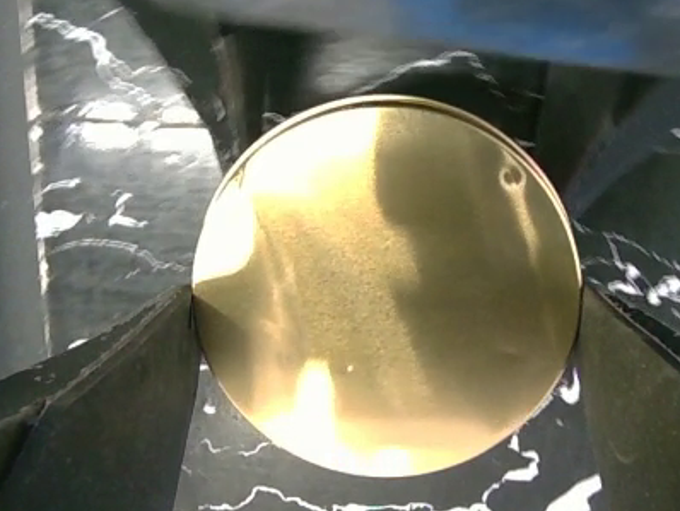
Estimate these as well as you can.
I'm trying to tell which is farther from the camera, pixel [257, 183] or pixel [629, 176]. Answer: Pixel [629, 176]
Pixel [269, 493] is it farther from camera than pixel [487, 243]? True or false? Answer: True
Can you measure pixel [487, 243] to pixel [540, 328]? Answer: 22 mm
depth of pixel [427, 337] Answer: 141 mm
